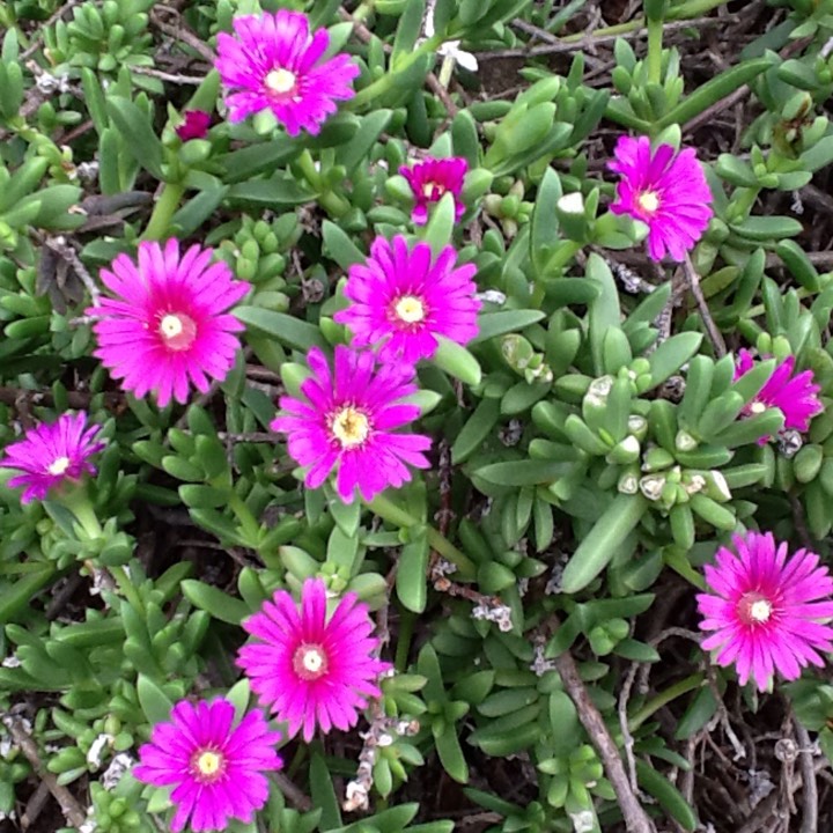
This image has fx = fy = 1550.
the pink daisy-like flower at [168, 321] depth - 422 mm
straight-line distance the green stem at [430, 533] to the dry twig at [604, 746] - 84 mm
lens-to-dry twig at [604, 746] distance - 471 mm
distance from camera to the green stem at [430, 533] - 471 mm
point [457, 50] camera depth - 502 mm
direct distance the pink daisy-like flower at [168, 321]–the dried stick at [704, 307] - 179 mm
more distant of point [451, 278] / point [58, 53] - point [58, 53]
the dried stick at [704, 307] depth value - 500 mm
